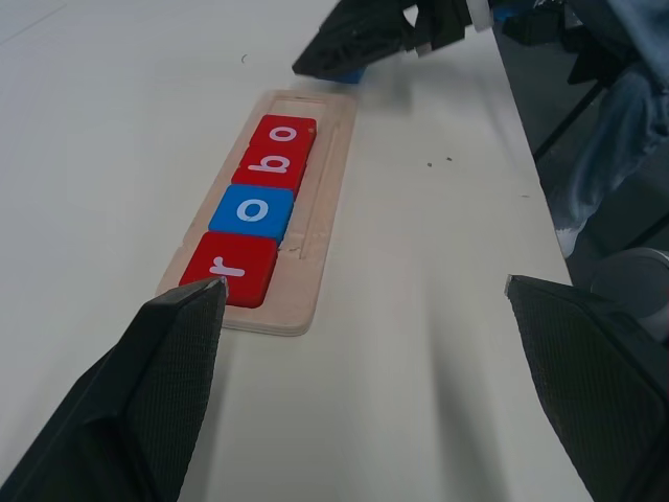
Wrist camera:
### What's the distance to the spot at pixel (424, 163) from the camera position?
25.9 centimeters

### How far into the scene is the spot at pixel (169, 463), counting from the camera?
7.0 centimeters

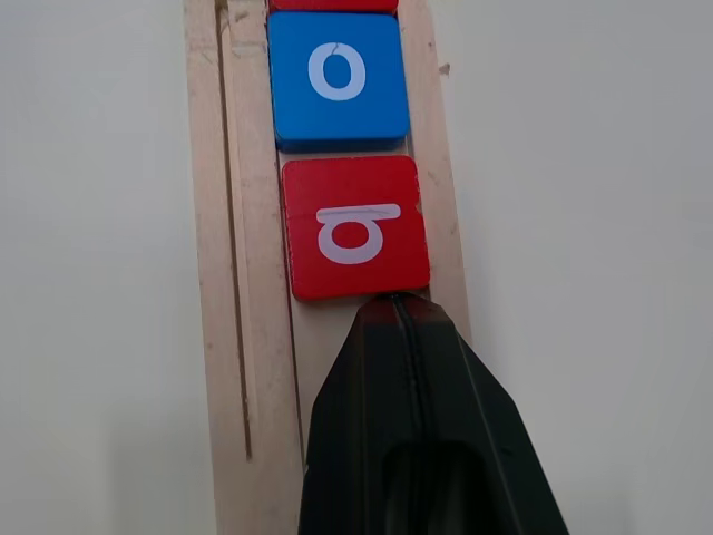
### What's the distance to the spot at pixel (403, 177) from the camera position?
8.7 centimeters

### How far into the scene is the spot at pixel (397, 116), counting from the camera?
8.9 centimeters

